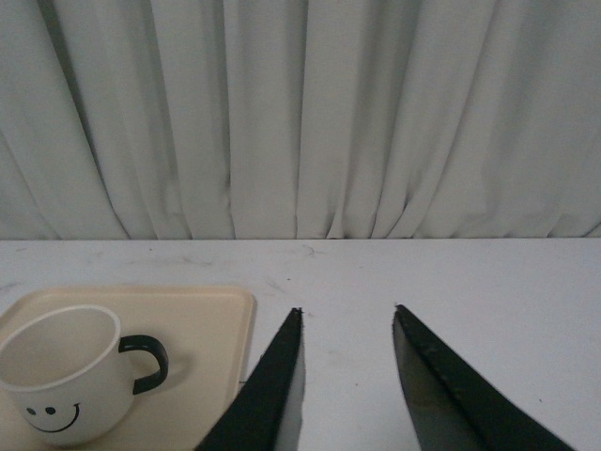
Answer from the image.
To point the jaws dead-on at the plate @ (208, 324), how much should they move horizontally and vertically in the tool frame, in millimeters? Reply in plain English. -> In the gripper frame, pointing the fingers straight at the plate @ (208, 324) calls for a shift of 121 mm to the left and 255 mm down.
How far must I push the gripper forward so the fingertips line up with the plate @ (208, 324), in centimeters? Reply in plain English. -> Measured along the approach axis, the fingertips are short of the plate @ (208, 324) by 25.7 cm.
